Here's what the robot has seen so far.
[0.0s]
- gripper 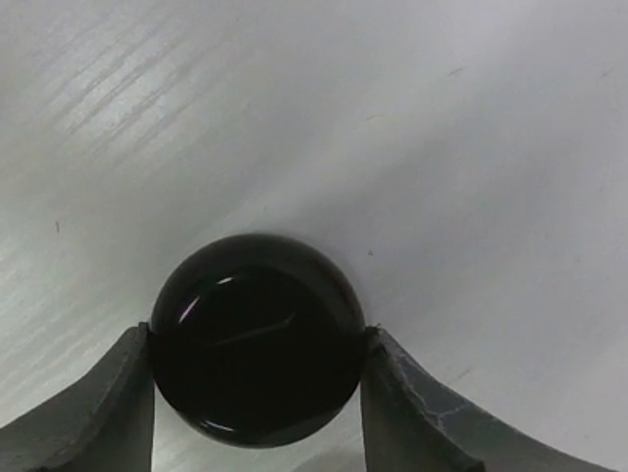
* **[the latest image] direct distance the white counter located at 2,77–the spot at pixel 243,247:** 6.7 cm
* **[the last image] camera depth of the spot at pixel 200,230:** 14.5 cm
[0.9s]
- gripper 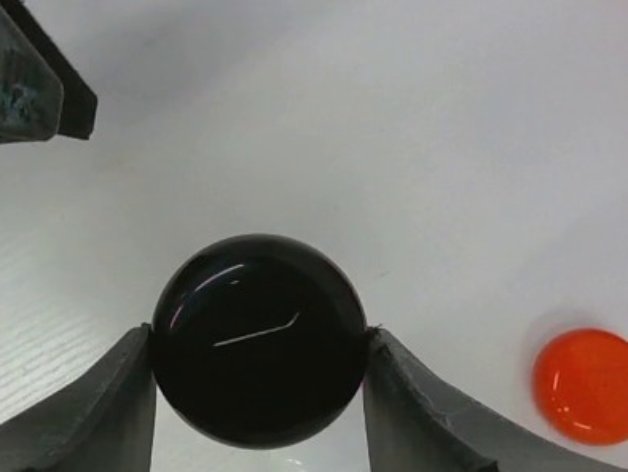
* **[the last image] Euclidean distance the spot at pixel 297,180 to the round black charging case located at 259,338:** 17.6 cm
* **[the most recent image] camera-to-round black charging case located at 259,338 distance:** 13.0 cm
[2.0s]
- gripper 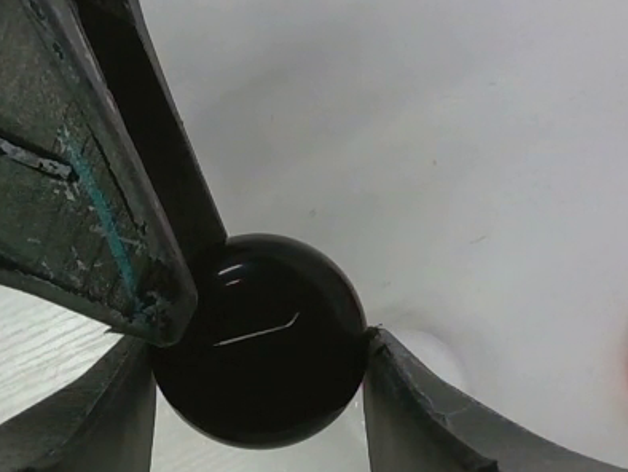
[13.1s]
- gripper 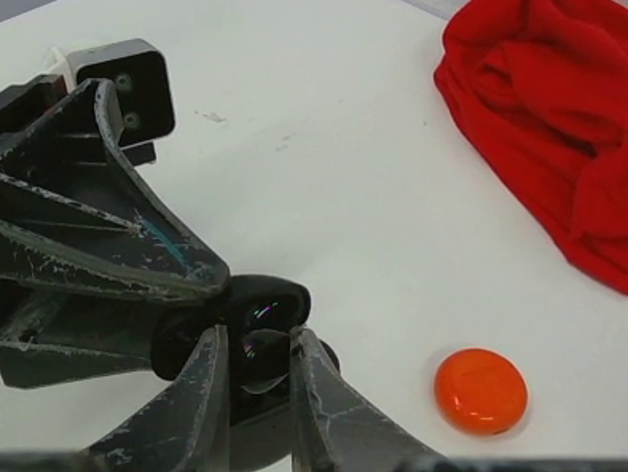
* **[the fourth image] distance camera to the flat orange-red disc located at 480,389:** 33.2 cm
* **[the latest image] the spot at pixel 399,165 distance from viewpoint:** 48.2 cm
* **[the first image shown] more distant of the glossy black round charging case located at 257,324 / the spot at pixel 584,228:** the spot at pixel 584,228
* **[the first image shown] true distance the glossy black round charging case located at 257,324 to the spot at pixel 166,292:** 2.1 cm
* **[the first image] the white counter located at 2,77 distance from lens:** 13.7 cm
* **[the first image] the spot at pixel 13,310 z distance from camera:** 14.3 cm
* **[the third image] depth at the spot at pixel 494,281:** 26.5 cm
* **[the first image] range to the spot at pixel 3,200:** 14.0 cm
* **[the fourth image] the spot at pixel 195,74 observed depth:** 55.3 cm
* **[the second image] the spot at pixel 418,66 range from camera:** 32.3 cm
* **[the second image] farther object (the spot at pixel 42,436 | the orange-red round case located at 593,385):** the orange-red round case located at 593,385
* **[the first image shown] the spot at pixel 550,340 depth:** 15.6 cm
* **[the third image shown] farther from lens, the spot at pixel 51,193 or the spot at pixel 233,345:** the spot at pixel 233,345
